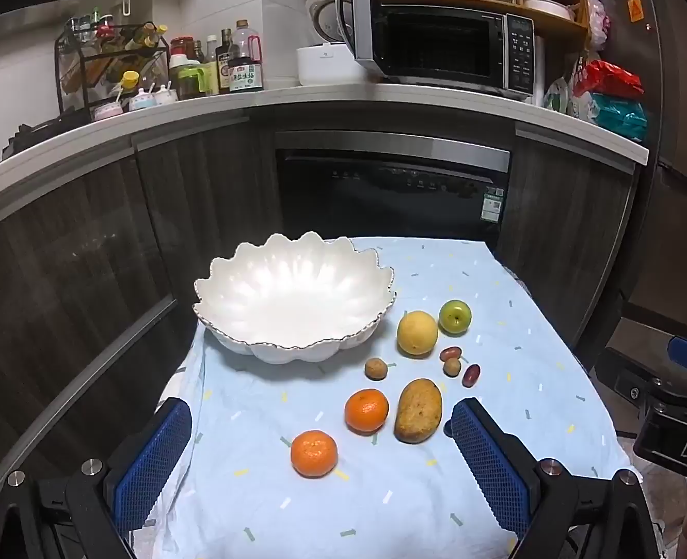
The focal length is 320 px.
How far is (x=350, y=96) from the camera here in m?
0.625

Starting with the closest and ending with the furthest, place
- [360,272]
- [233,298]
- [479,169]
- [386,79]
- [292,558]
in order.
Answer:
[292,558] → [233,298] → [360,272] → [479,169] → [386,79]

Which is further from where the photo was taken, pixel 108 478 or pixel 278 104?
pixel 278 104

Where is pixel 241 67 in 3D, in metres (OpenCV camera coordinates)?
(-0.265, -0.597, 0.706)

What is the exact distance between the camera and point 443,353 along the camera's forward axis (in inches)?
15.51

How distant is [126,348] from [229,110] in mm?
577

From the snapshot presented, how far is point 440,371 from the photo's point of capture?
0.380m

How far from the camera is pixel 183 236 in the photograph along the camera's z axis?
613mm

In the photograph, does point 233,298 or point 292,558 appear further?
point 233,298

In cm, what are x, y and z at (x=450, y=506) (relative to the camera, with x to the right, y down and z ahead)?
(10.4, 20.6, 22.8)

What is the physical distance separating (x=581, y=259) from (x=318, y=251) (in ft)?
2.085

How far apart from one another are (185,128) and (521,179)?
0.718 meters

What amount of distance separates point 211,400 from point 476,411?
32.7 centimetres

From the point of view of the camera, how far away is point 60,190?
1.068ft

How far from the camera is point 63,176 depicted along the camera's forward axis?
32.5 centimetres

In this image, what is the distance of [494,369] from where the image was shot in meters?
0.375

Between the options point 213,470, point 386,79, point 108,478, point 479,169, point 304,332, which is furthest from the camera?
point 386,79

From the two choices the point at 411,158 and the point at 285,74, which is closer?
the point at 411,158

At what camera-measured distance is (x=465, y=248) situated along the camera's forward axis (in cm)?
64.3

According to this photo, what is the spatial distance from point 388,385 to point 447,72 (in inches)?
32.41

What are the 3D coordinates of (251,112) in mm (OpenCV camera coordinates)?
(-229, -440, 724)

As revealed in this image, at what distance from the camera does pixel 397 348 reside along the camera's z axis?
417mm

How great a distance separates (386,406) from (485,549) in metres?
0.182
